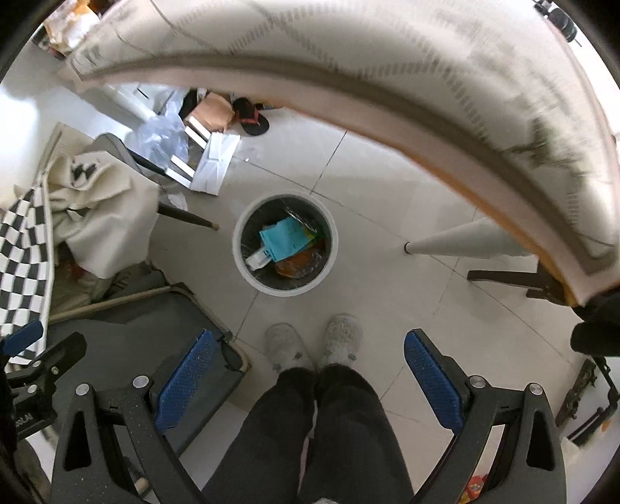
the round white-rimmed trash bin @ [266, 210] width estimate - 24.7 centimetres
camera depth of the round white-rimmed trash bin @ [266, 210] - 59.8 centimetres
